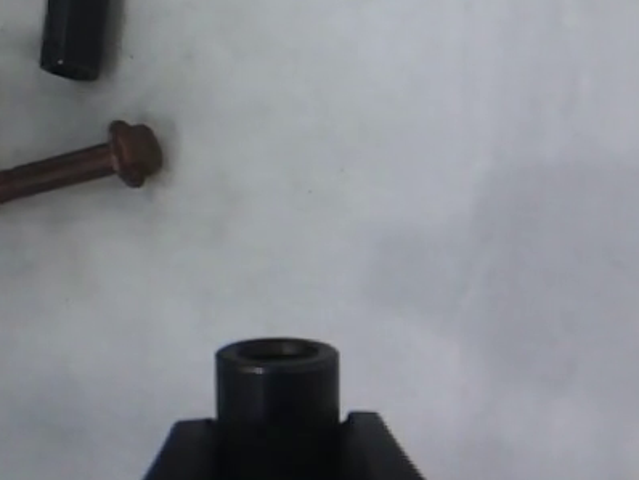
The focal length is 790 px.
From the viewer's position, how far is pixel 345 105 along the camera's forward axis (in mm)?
230

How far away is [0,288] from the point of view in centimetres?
24.0

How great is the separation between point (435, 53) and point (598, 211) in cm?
6.2

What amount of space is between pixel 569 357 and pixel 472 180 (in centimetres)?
5.4

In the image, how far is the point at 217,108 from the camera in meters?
0.234

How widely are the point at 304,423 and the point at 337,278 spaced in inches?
4.75

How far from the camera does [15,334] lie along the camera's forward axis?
23.8 cm

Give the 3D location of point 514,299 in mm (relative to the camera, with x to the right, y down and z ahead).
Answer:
(53, 16, 220)

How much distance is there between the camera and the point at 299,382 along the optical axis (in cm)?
10.6

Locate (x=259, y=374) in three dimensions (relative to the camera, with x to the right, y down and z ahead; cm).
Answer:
(-0.8, 1.8, 10.6)

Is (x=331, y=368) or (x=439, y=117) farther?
(x=439, y=117)

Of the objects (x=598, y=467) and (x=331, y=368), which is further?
(x=598, y=467)

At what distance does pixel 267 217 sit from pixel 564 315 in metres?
0.087

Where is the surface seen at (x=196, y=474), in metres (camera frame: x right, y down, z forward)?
(-0.016, 0.030, 0.099)

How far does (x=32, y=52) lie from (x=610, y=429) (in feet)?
0.660

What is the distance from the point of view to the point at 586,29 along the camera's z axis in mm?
223

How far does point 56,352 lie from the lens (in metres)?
0.236

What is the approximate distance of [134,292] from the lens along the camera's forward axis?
0.769ft

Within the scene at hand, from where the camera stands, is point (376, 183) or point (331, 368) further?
point (376, 183)

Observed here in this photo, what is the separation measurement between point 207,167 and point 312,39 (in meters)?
0.049

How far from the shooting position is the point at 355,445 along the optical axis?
106 mm
